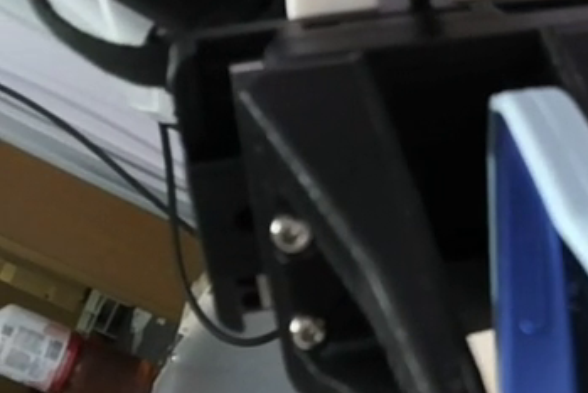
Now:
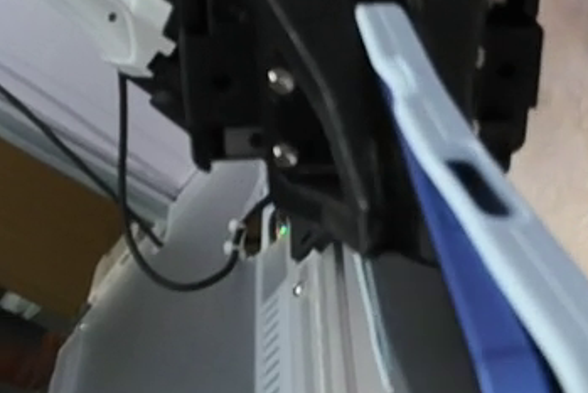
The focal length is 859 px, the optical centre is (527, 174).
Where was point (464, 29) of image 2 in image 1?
moved
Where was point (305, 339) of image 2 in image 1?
out of view
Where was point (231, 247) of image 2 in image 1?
hidden
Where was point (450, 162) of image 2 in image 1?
moved
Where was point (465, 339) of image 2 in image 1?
on the gripper
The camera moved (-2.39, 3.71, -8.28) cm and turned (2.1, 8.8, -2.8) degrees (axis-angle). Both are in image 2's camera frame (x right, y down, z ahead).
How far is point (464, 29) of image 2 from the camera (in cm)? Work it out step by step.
Match in image 1: it moved, so can't triangulate
Estimated depth ≈ 20.3 cm
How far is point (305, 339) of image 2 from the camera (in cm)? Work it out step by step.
Match in image 1: out of view, so can't triangulate
Estimated depth ≈ 48.5 cm
